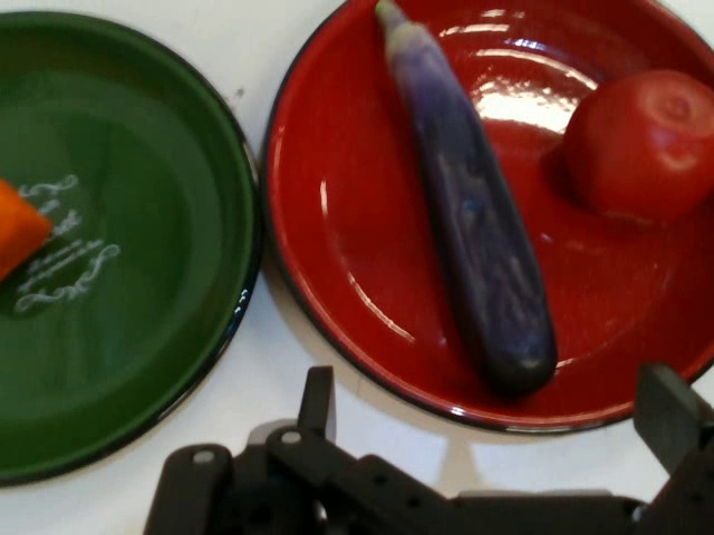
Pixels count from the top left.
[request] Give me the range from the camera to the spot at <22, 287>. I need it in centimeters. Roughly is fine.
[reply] 33 cm
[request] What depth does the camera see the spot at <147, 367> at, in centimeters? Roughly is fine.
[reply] 32 cm
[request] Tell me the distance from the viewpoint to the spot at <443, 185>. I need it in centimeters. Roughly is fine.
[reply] 33 cm
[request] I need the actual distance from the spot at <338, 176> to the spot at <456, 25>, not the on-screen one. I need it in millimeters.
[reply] 113 mm
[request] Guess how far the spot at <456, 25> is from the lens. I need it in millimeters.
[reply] 381 mm
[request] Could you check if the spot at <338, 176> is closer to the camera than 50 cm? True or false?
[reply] true
